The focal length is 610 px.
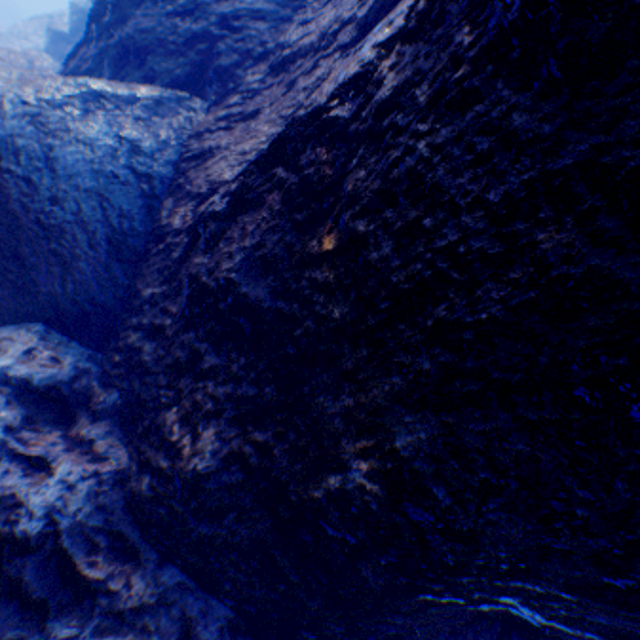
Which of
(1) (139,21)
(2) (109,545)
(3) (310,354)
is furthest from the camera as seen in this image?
(1) (139,21)

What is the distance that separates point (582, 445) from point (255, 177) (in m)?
1.85

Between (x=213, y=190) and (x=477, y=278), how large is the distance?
7.01ft

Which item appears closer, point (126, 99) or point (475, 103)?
point (475, 103)

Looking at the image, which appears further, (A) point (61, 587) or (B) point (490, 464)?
(A) point (61, 587)

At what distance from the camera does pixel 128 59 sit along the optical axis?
5.12 m

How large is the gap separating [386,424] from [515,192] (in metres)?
0.92

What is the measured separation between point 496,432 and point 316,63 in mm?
2546

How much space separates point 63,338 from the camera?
377 centimetres

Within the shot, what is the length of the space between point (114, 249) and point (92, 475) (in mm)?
1405

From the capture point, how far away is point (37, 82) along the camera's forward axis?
4.13 metres

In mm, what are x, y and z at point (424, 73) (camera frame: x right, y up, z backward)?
(370, 871, -2015)

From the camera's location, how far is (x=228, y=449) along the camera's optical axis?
106 inches

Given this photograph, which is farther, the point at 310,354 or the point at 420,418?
the point at 310,354

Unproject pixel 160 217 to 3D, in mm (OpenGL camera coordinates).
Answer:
(-1006, 669, -3837)

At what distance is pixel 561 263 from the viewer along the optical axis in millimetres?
1621

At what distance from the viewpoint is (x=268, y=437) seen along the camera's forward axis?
2612 mm

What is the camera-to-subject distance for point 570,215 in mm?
1600

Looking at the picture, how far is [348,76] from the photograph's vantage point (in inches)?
96.9

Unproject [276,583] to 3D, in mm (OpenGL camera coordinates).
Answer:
(-176, -1085, -2791)

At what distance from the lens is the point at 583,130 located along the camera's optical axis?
1570mm

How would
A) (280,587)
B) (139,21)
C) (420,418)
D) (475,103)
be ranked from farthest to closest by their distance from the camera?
(139,21) → (280,587) → (420,418) → (475,103)

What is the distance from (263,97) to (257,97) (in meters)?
0.06
